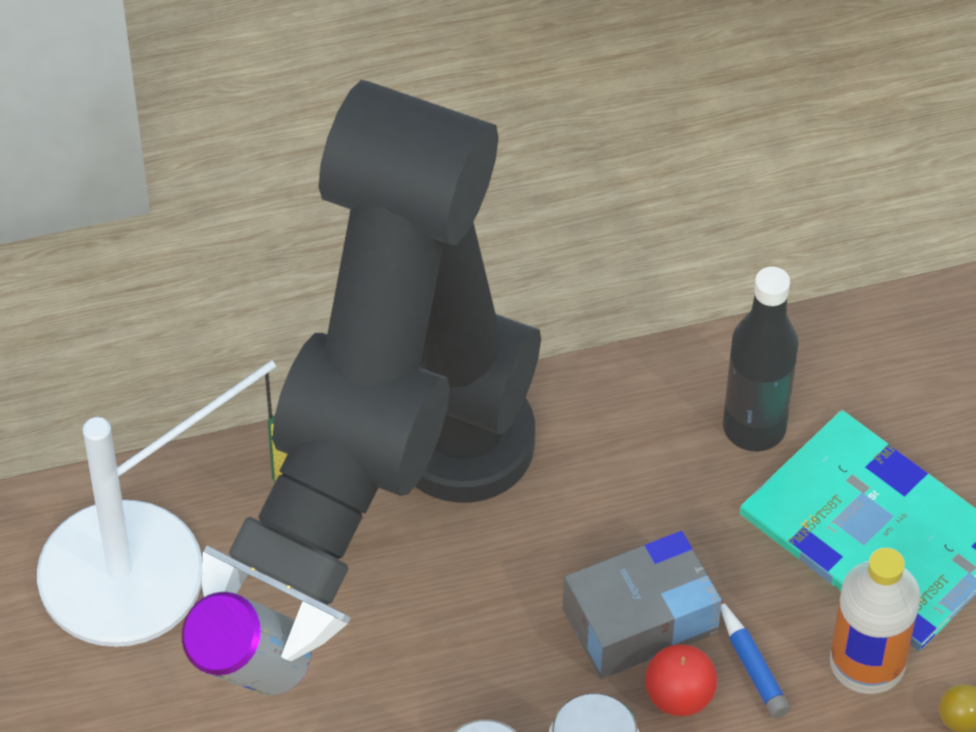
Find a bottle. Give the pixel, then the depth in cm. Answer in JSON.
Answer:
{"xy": [875, 623], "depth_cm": 295.5}

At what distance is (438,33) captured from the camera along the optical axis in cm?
445.0

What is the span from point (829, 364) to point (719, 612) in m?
0.318

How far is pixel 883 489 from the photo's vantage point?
315.8cm

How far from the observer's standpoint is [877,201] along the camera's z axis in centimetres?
430.0

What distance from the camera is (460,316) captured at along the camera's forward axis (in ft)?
9.500

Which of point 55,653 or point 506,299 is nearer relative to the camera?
point 55,653

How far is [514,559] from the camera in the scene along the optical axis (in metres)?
3.130

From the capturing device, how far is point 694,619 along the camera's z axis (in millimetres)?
3045

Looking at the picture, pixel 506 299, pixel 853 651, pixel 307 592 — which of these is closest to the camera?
pixel 307 592

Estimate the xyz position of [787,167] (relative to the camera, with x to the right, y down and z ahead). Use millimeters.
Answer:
(378, -250, 4330)

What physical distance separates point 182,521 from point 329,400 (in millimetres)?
487

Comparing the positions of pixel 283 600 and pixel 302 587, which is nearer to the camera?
pixel 302 587

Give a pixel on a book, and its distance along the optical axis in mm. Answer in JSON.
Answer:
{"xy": [868, 512], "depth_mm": 3144}

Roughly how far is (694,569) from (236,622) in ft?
1.793

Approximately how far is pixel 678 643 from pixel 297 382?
543 mm

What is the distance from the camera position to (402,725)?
3033mm

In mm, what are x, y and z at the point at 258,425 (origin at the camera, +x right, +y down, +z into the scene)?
(-214, 56, 3211)

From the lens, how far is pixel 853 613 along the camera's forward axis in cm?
296.1
